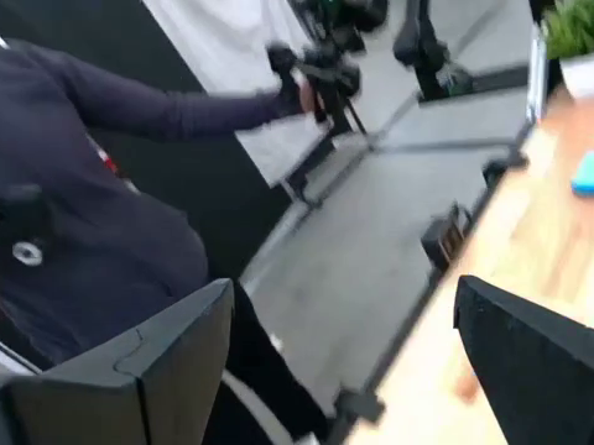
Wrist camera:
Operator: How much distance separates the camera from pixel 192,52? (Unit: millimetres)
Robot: Roughly 2094 mm from the viewpoint.
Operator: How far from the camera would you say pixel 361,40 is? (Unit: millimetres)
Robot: It's about 747 mm away.
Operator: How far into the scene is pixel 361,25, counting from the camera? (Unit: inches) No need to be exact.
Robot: It's about 29 in away.
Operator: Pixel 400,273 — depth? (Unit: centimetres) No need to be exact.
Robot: Approximately 168 cm.
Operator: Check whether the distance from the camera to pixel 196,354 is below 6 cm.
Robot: no
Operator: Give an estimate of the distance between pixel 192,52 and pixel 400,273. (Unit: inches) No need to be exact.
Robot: Close to 61 in.
